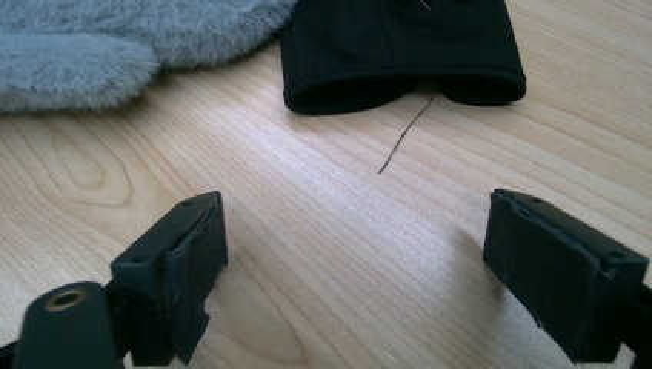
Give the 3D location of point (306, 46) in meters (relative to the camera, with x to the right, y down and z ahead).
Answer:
(-0.007, -0.052, 0.127)

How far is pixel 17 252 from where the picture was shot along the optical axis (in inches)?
3.98

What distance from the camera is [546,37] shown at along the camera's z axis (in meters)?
0.153

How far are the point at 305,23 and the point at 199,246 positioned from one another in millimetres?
104

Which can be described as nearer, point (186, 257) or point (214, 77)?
point (186, 257)

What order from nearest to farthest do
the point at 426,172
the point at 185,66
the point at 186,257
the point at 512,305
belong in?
1. the point at 186,257
2. the point at 512,305
3. the point at 426,172
4. the point at 185,66

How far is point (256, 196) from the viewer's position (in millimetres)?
113

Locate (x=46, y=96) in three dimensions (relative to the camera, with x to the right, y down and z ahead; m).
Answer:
(-0.097, -0.031, 0.116)

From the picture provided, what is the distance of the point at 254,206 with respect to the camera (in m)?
0.111

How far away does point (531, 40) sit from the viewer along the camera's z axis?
0.498 feet

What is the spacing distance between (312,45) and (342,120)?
0.030m

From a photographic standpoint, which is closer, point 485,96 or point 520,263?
point 520,263

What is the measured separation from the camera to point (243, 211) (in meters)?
0.110

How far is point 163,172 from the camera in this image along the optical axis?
11.7 cm

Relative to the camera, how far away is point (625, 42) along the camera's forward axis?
0.493ft

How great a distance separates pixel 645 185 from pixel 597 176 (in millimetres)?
15

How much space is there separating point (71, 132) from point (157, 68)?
40mm
